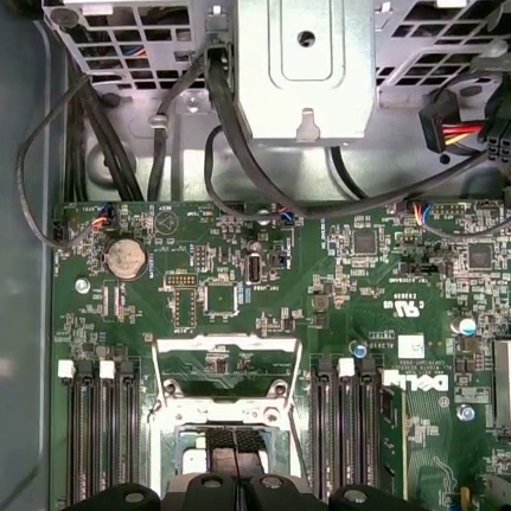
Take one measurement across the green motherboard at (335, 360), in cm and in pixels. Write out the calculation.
Physical size ≈ 22.7 cm
Endpoints: (52, 359), (496, 361)
Size in the image = sqrt((496 - 52)^2 + (361 - 359)^2) = 444 px
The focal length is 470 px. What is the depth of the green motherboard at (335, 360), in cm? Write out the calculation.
Depth = focal length * physical size / size in the image = 470 * 22.7 / 444 = 24.0 cm
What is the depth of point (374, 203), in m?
0.232
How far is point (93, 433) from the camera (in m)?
0.239
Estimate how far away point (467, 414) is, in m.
0.231
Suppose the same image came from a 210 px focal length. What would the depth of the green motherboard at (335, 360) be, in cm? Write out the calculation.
Depth = focal length * physical size / size in the image = 210 * 22.7 / 444 = 10.7 cm
